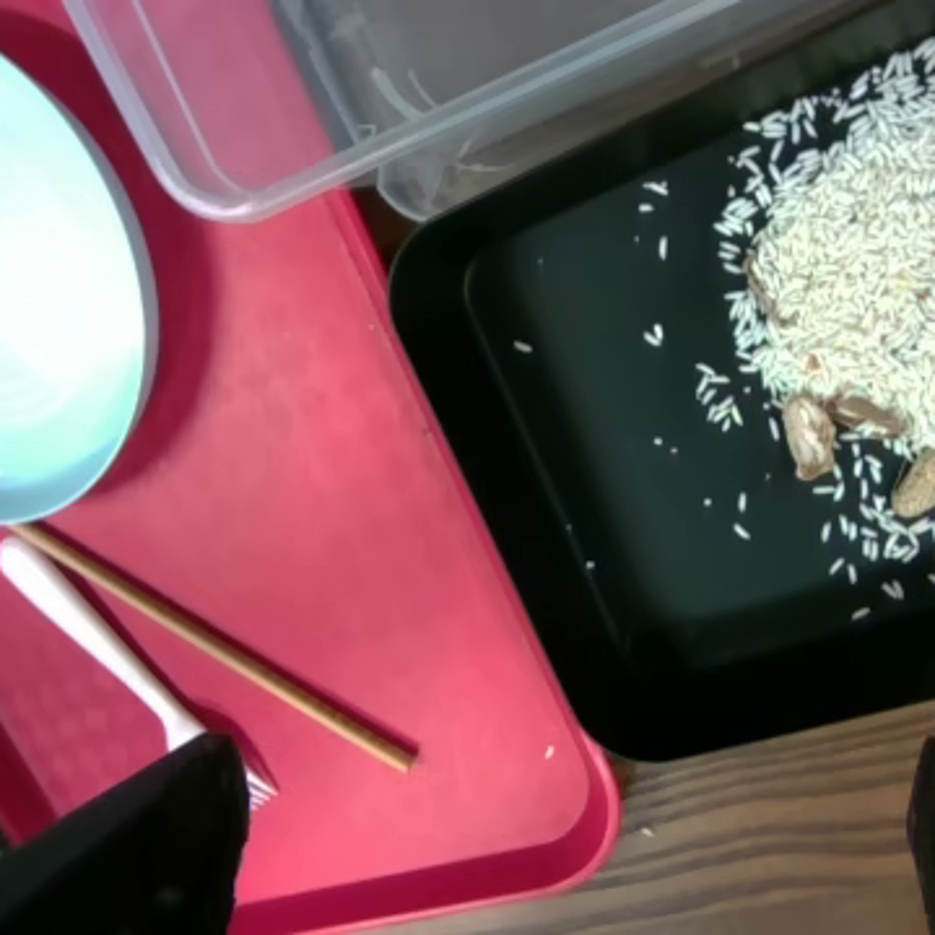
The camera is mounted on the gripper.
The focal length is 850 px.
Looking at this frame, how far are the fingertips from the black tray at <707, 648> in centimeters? 21.4
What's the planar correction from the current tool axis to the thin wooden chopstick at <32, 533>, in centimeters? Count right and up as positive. [-22.7, -9.8]
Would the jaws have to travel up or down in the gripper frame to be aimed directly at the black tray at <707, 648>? down
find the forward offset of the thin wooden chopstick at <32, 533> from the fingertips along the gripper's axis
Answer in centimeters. 23.1
